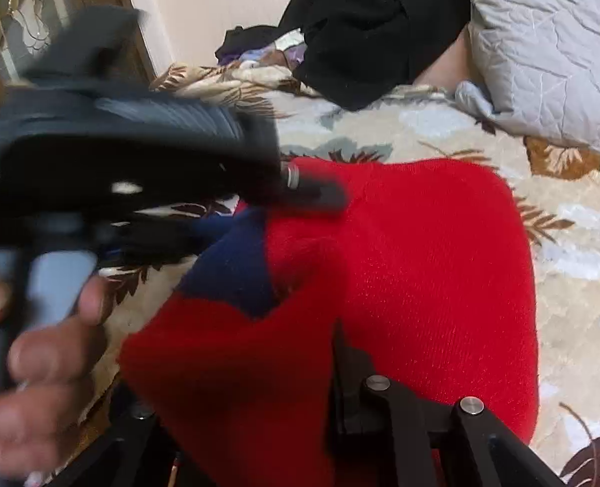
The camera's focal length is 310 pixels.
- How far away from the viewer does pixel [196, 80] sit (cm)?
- Approximately 63.0 cm.
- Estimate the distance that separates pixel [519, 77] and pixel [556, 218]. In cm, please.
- Approximately 19.4 cm.
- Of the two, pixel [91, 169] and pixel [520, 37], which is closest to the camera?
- Pixel [91, 169].
